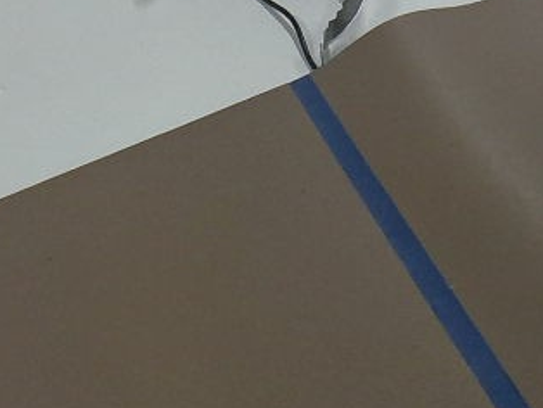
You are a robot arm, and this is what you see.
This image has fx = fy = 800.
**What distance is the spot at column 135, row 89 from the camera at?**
53.4 centimeters

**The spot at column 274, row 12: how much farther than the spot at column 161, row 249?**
23.2 centimeters

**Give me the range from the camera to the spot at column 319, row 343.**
29.2 centimeters

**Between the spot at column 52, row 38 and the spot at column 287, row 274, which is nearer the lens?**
the spot at column 287, row 274

